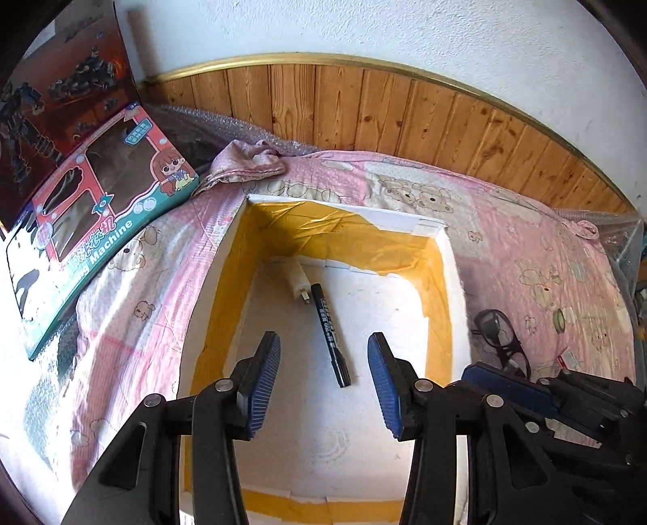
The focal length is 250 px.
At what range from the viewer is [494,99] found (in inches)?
12.61

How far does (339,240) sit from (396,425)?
24.8 cm

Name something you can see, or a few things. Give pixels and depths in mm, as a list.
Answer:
- box (449, 259): 230 mm

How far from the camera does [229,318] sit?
253mm

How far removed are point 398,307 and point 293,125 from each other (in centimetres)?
42.7

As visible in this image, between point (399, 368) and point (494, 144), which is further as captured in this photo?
point (494, 144)

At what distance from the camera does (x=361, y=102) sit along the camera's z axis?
40.4 centimetres

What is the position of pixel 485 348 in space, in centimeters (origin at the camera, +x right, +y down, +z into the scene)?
(23.4, 10.8, 29.1)

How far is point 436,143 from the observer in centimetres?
44.8

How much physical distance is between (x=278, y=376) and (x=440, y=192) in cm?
47.1

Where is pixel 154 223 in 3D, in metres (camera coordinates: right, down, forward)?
(-0.272, -0.082, 0.327)

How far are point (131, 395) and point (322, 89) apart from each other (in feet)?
1.98

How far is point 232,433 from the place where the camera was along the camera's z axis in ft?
0.20

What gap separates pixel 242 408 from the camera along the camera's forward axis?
0.224ft

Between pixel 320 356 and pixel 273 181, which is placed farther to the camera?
pixel 273 181

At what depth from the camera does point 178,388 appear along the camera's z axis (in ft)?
0.48

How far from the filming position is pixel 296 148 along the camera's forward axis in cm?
49.9

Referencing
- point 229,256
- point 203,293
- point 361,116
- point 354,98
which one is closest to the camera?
point 203,293
